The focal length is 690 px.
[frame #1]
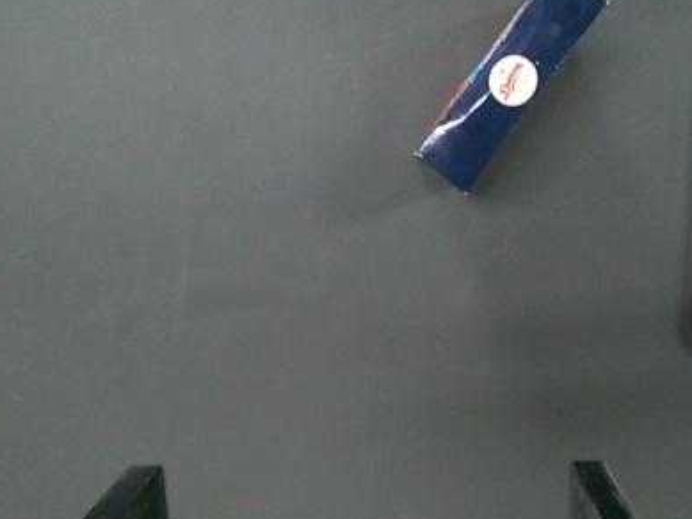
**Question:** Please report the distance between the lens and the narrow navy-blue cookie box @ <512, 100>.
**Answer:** 43.6 cm, roughly.

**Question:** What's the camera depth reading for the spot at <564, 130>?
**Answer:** Somewhere near 55.1 cm.

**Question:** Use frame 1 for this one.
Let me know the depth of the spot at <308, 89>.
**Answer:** Somewhere near 56.0 cm.

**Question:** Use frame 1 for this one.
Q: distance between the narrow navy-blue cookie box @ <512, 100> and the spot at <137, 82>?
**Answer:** Best guess: 30.8 cm.

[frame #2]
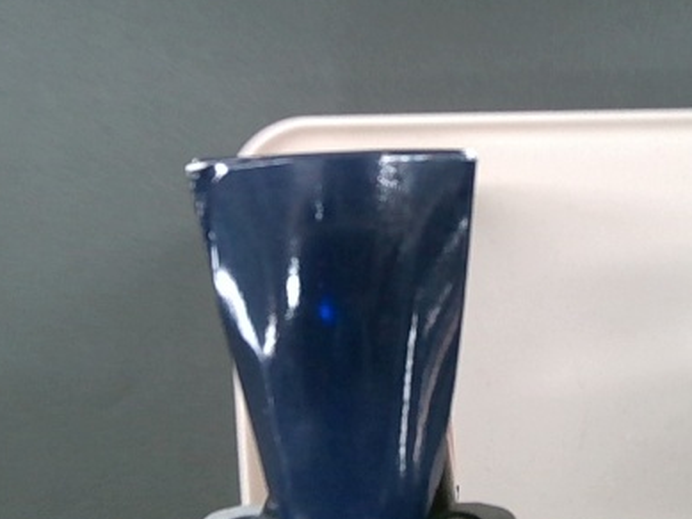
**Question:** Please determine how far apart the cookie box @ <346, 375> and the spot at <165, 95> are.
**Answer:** Estimated: 20.2 cm.

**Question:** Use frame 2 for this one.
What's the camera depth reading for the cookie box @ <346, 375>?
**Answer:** 10.7 cm, roughly.

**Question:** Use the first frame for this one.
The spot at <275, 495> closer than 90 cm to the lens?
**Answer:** Yes.

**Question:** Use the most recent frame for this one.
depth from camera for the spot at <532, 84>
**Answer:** Around 27.1 cm.

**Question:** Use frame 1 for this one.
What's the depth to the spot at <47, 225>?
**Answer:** Somewhere near 59.2 cm.

